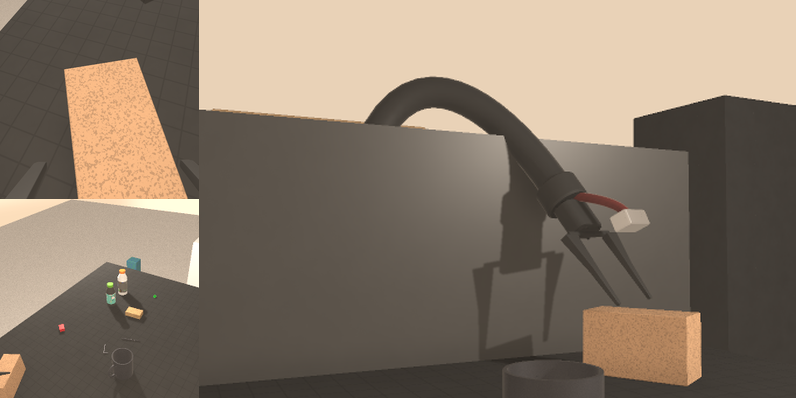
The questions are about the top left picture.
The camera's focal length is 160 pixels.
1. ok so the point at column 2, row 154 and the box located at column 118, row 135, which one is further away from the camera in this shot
The point at column 2, row 154.
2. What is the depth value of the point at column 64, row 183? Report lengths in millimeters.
174 mm.
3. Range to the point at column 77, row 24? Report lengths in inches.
11.0 in.
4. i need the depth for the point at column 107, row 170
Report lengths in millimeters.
101 mm.
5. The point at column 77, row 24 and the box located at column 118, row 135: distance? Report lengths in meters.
0.238 m.
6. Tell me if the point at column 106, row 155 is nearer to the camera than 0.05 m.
No.
